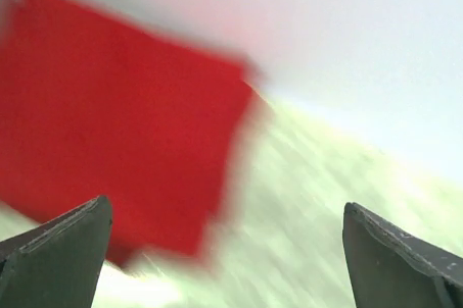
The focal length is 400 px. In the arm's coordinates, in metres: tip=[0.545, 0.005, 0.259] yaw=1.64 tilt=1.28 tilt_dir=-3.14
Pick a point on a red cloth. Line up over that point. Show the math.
Red cloth: pixel (85, 106)
Where the gripper would land: (179, 280)
Error right in the picture ≈ -0.103 m
Error up in the picture ≈ 0.154 m
Picture right, in the arm's axes = (cos(yaw), sin(yaw)) = (cos(1.64), sin(1.64)) = (-0.069, 0.998)
Picture up, in the arm's axes = (-sin(yaw), cos(yaw)) = (-0.998, -0.069)
Move = error right * picture right + error up * picture up = -0.103 * (-0.069, 0.998) + 0.154 * (-0.998, -0.069) = (-0.147, -0.113) m
New position = tip + move = (0.545, 0.005) + (-0.147, -0.113) = (0.398, -0.108) m
Distance to move = sqrt((-0.147)^2 + (-0.113)^2) = 0.185 m
Lined up already (within 0.02 m)? 0.185 >= 0.02, so no
